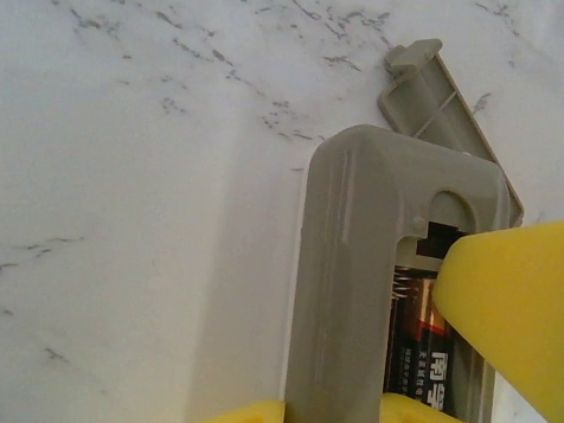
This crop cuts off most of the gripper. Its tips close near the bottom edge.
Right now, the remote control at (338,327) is 2.3 centimeters from the gripper tips.
